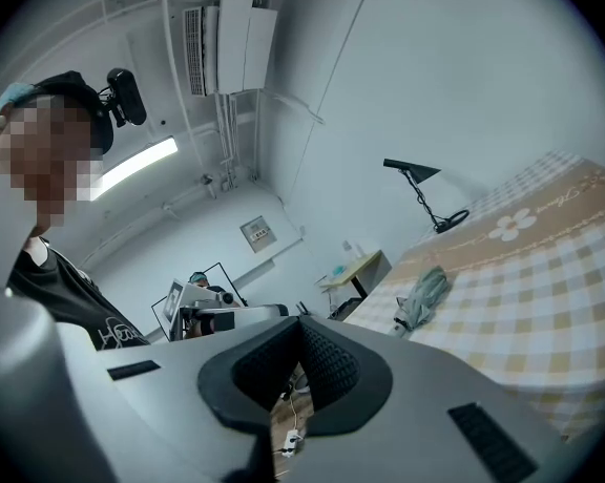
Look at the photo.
depth reading for the spot at pixel 181,144: 166 centimeters.
the spot at pixel 426,261 depth: 59 centimeters.
camera-to-spot at pixel 352,272 distance: 149 centimeters.
the spot at pixel 164,282 z-depth: 199 centimeters.
dist the spot at pixel 257,124 to the spot at pixel 164,282: 283 centimeters.
true distance the spot at pixel 352,272 to the spot at pixel 409,230: 64 centimeters.
the spot at pixel 426,261 / the spot at pixel 181,144 distance: 285 centimeters.
nearest pick (the spot at pixel 409,230, the spot at pixel 382,276): The spot at pixel 409,230.
